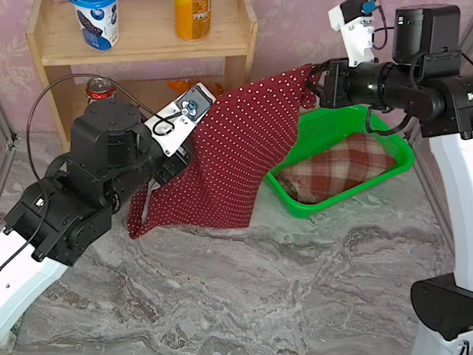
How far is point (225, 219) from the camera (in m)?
0.907
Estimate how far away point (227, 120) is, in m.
0.647
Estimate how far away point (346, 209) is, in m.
1.067
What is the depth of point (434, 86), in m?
0.468
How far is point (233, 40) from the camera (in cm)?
79.1
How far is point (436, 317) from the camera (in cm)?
51.9
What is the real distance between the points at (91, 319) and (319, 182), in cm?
61.5
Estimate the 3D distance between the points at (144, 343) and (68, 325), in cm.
16.5
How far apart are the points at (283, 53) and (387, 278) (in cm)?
57.9
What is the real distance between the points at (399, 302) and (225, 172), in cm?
50.9
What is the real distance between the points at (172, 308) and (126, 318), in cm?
9.8
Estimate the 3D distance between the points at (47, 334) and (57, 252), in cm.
55.1
